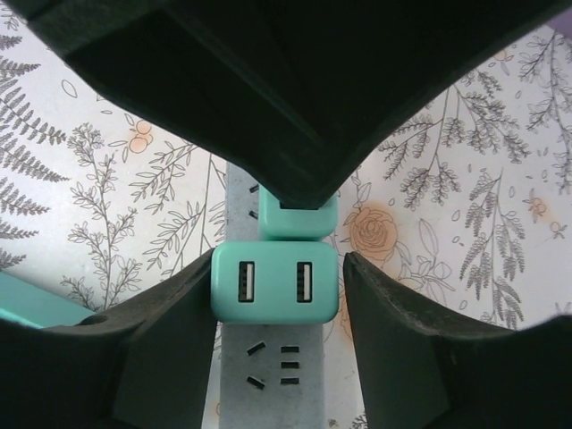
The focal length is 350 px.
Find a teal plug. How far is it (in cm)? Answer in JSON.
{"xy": [264, 281], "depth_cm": 10.8}
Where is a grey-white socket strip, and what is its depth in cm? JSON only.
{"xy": [266, 393], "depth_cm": 14.5}
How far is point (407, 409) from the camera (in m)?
0.074
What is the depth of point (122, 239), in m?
0.179
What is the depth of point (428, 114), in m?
0.204
